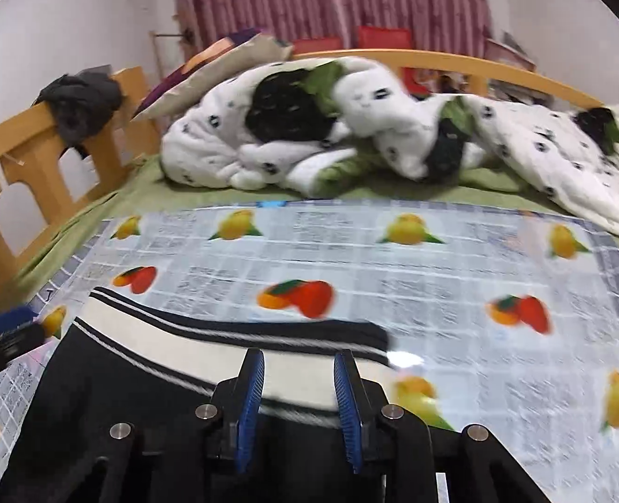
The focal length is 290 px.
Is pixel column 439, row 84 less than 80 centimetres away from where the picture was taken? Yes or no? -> No.
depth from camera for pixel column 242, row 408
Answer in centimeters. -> 7.7 centimetres.
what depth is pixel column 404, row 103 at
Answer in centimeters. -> 35.5 centimetres.
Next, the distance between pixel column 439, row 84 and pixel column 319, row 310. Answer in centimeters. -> 167.6 centimetres.
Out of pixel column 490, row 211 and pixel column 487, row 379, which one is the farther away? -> Pixel column 490, row 211.
